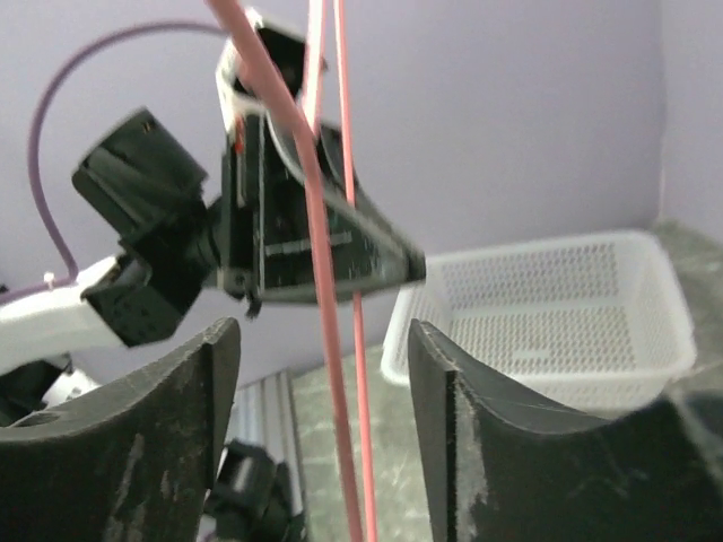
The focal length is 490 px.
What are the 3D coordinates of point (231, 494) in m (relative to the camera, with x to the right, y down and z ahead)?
(-0.137, 0.234, 0.507)

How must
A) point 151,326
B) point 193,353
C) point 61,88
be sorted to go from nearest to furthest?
1. point 193,353
2. point 151,326
3. point 61,88

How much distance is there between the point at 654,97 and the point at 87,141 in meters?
0.83

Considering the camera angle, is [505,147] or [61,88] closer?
[61,88]

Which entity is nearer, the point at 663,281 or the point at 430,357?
the point at 430,357

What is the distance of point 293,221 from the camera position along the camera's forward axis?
0.25 m

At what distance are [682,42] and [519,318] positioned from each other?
17.70 inches

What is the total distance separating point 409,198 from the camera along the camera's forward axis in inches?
29.75

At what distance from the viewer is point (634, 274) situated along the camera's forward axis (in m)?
0.69

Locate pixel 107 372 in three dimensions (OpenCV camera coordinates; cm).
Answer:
(-41.2, 16.4, 77.8)

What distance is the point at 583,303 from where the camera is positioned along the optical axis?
745mm

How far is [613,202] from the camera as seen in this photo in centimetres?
84.4

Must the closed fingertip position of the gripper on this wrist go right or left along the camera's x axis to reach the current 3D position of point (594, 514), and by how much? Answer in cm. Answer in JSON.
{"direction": "right", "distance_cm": 3.3}

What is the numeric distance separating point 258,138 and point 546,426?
0.22 m

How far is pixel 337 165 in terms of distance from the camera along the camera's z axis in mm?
262

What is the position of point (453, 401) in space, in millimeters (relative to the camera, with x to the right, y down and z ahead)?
(16, 23, 88)

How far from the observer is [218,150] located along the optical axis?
0.67 m

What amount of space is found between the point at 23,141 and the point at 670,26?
896 mm

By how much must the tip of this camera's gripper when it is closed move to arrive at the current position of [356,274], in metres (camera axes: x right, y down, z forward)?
(0.009, -0.016, 0.066)

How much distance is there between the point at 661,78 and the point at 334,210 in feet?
2.47

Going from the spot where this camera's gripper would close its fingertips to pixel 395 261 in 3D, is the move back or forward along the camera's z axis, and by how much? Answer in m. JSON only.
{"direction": "forward", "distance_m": 0.055}

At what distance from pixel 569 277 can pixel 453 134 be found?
273 mm

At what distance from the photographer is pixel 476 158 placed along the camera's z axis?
0.75m

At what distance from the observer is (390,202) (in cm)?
75.3

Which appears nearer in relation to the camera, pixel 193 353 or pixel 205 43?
pixel 193 353

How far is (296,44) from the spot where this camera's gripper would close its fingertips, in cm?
18.9

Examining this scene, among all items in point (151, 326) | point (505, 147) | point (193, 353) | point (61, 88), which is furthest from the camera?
point (505, 147)
